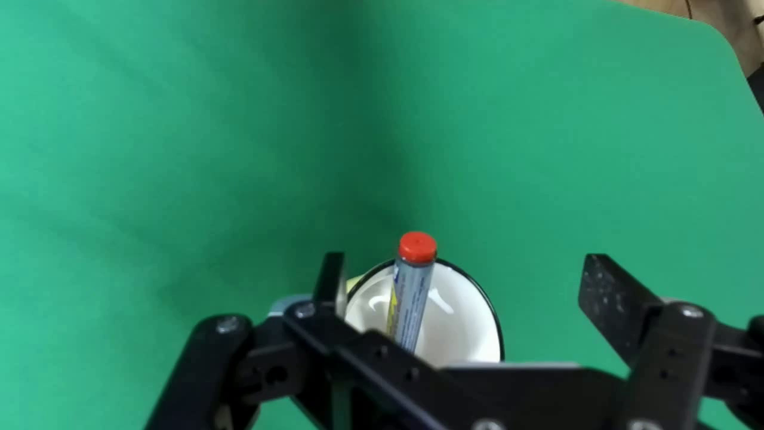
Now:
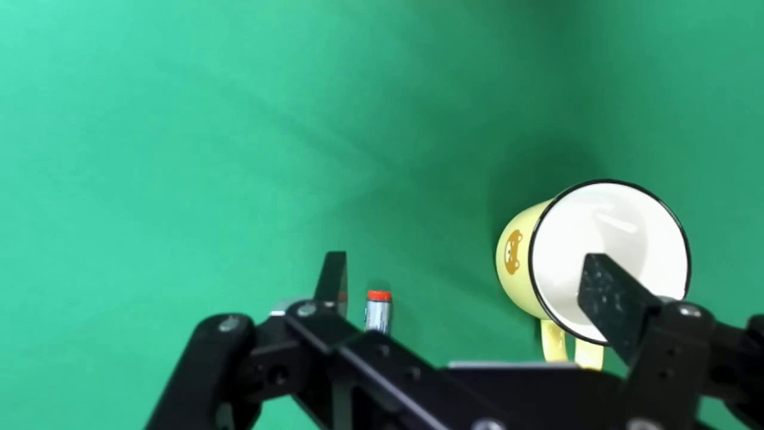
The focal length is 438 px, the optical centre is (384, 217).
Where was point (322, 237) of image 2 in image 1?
[77, 376]
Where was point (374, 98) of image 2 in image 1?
[152, 174]
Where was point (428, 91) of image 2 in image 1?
[226, 163]
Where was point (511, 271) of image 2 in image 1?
hidden
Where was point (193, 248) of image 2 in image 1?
out of view
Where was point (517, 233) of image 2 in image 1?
hidden
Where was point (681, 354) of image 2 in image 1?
on the gripper
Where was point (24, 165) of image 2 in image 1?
out of view
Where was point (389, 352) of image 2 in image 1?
on the gripper
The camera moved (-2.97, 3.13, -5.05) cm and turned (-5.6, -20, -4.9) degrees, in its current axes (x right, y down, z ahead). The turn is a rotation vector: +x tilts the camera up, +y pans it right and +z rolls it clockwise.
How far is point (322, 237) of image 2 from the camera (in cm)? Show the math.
Match in image 1: (77, 376)
Lens distortion: small
Without the rotation = (77, 376) rotated by (5.6, 20, 4.9) degrees = (263, 293)
Shift in x = 263 - 322 = -59 px
Pixels from centre = 263 - 384 = -121 px
Depth = (focal length * move right - pixels from centre * move ahead) / shift = (438 * (-2.97) - (-121) * (-5.05)) / (-59) = (-1300.86 - 611.05) / (-59) = -1911.91 / (-59) = 32.4 cm
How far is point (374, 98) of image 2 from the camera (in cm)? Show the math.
Match in image 1: (152, 174)
Lens distortion: small
Without the rotation = (152, 174) rotated by (5.6, 20, 4.9) degrees = (327, 125)
Shift in x = 327 - 374 = -47 px
Pixels from centre = 327 - 384 = -57 px
Depth = (focal length * move right - pixels from centre * move ahead) / shift = (438 * (-2.97) - (-57) * (-5.05)) / (-47) = (-1300.86 - 287.85) / (-47) = -1588.71 / (-47) = 33.8 cm
